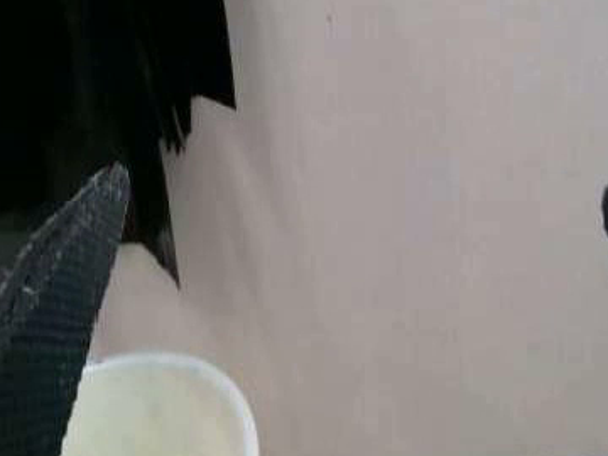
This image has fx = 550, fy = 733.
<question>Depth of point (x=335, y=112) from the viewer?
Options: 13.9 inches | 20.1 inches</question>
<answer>20.1 inches</answer>
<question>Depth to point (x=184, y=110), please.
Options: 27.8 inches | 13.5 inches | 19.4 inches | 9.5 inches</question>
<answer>19.4 inches</answer>
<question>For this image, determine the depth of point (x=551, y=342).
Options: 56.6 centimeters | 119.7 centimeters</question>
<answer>56.6 centimeters</answer>
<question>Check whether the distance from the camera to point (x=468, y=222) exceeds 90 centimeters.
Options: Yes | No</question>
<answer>No</answer>
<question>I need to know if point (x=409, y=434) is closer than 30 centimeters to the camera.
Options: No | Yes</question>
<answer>No</answer>
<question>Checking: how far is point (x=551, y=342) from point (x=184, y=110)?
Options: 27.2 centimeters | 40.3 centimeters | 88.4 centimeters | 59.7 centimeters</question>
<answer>40.3 centimeters</answer>
